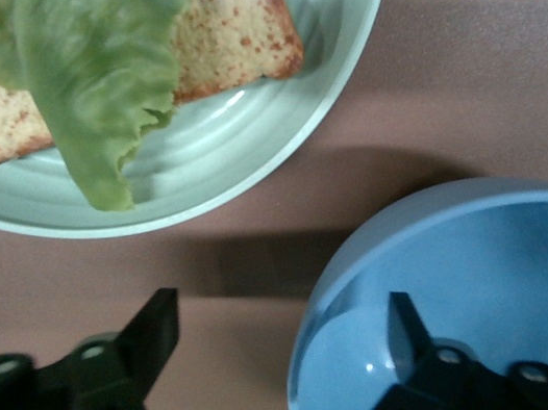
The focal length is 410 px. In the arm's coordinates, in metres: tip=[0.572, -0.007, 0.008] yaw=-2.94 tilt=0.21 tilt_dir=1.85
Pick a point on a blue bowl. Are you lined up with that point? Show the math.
Blue bowl: at (517, 268)
Spot straight below the gripper: (284, 297)
Offset right in the picture ≈ 0.097 m
Offset up in the picture ≈ 0.015 m
Picture right, in the arm's axes = (cos(yaw), sin(yaw)) = (cos(-2.94), sin(-2.94)) = (-0.980, -0.200)
Picture up, in the arm's axes = (-sin(yaw), cos(yaw)) = (0.200, -0.980)
Move = offset right × picture right + offset up × picture up = 0.097 × (-0.980, -0.200) + 0.015 × (0.200, -0.980) = (-0.092, -0.034) m
New position = tip + move = (0.572, -0.007) + (-0.092, -0.034) = (0.480, -0.041) m
Distance to move = √((-0.092)² + (-0.034)²) = 0.098 m
Lined up (within 0.02 m)? 0.098 ≥ 0.02, so no
